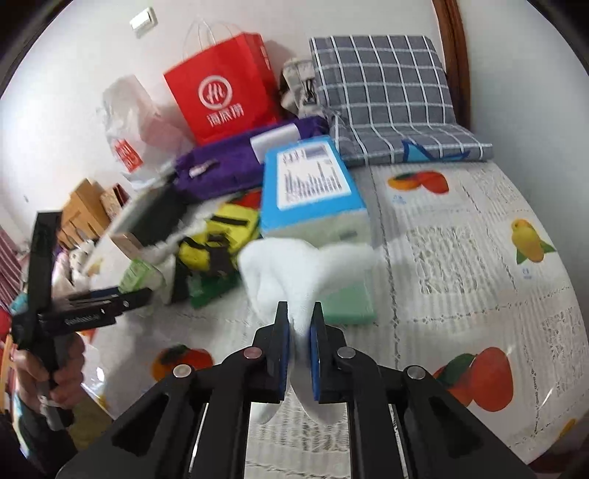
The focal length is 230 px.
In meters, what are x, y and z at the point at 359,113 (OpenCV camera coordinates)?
(0.110, -0.252, 0.354)

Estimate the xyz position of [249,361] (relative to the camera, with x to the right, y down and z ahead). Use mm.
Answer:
(-18, 39, 72)

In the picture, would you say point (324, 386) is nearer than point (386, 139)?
Yes

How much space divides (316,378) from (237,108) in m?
0.54

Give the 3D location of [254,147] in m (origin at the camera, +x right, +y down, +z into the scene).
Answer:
(-0.074, -0.169, 0.342)

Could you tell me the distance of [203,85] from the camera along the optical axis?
0.39 m

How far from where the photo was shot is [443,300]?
0.508 feet

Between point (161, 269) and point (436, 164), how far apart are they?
0.39 m

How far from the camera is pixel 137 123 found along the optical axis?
379 millimetres

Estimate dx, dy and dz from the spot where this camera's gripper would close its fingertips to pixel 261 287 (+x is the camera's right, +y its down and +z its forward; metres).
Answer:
(-0.026, -0.013, 0.016)

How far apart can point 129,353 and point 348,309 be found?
25.3 centimetres

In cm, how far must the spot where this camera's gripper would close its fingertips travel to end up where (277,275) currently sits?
2.7

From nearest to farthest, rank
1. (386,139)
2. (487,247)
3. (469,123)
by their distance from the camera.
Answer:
1. (487,247)
2. (386,139)
3. (469,123)

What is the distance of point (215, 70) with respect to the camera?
36.1cm

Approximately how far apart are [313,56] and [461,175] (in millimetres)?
341

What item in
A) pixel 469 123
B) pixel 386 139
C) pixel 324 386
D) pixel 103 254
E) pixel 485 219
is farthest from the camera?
pixel 469 123

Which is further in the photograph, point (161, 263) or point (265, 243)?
point (161, 263)

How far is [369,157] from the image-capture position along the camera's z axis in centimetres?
28.8

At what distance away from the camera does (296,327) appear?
0.10m

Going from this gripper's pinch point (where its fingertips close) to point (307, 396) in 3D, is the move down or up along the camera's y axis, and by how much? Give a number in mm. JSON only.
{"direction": "down", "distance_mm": 40}

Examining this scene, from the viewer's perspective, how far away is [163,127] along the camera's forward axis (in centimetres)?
44.8

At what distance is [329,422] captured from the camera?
104 mm

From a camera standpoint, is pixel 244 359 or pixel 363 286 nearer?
pixel 244 359

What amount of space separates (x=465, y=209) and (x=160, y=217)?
1.380 feet

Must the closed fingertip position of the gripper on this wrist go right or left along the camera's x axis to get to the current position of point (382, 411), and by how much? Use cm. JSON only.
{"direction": "right", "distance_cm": 2.2}

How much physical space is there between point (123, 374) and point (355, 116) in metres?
0.53

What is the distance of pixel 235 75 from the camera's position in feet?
1.23
